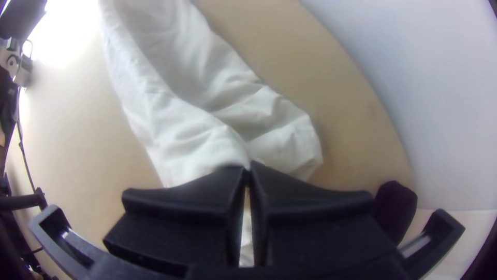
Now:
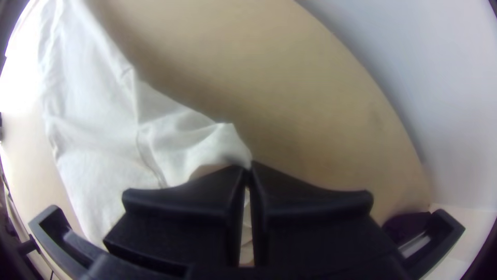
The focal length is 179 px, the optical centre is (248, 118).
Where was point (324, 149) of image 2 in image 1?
[344, 120]
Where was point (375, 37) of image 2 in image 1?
[376, 64]
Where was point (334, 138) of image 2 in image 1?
[349, 115]
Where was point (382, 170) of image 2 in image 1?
[377, 145]
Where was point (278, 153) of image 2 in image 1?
[321, 116]
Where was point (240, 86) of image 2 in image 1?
[304, 77]
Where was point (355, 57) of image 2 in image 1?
[362, 74]
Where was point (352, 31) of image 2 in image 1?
[361, 59]
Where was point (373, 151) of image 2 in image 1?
[371, 130]
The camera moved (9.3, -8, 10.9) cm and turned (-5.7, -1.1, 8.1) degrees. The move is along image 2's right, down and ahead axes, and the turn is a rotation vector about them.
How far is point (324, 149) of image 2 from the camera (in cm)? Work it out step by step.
In image 1: (344, 120)
Lens distortion: too large to triangulate
Depth by eye ≈ 16.8 cm
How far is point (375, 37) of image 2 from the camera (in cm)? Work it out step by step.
In image 1: (376, 64)
Lens distortion: too large to triangulate
Depth by eye ≈ 21.8 cm
